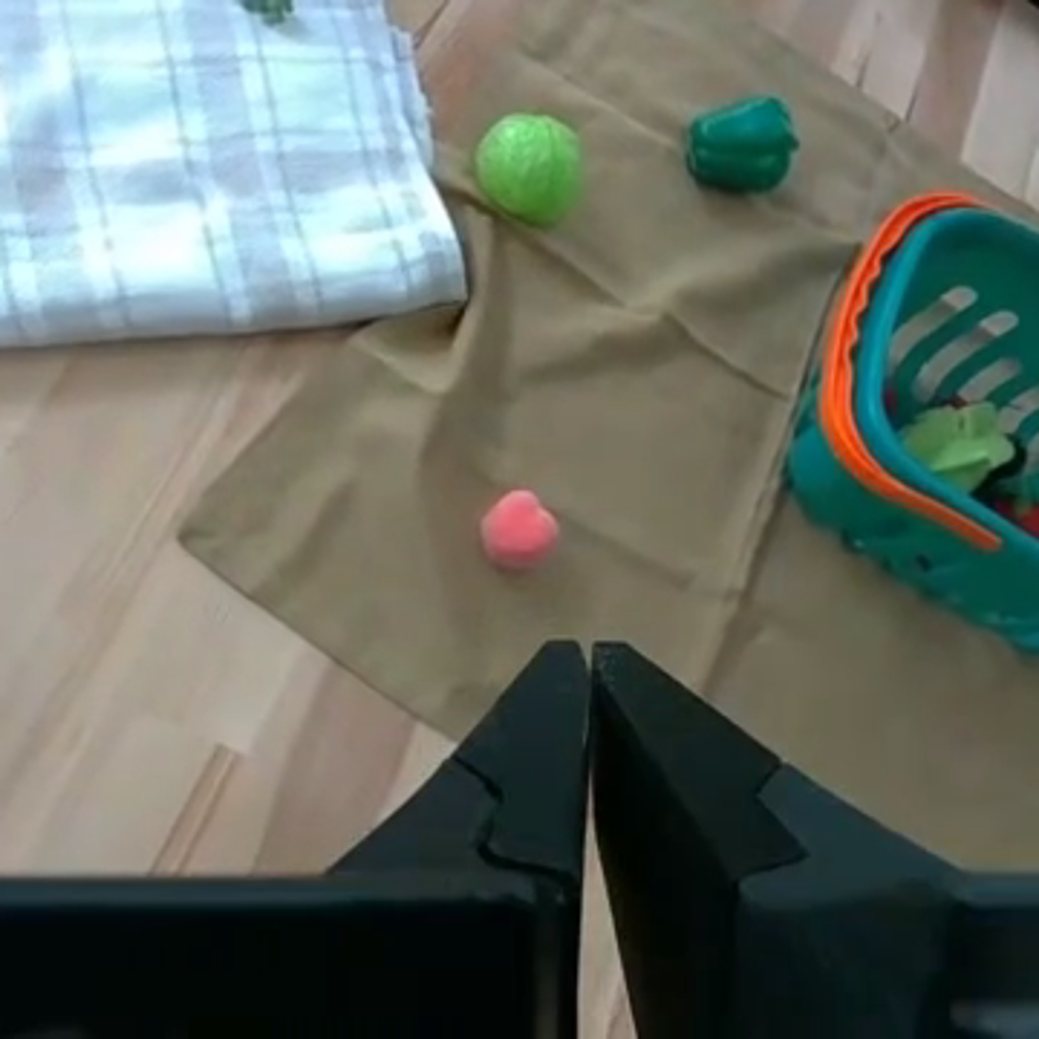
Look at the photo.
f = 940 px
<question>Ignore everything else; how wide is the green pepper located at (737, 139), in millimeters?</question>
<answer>Roughly 54 mm.</answer>
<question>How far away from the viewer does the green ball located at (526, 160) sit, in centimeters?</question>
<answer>42.7 cm or so.</answer>
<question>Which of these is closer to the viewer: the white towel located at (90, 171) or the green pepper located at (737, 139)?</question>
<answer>The white towel.</answer>
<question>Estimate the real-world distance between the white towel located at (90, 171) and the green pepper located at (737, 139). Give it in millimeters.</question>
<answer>It's about 309 mm.</answer>
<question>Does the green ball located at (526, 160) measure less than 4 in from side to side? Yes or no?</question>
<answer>Yes</answer>
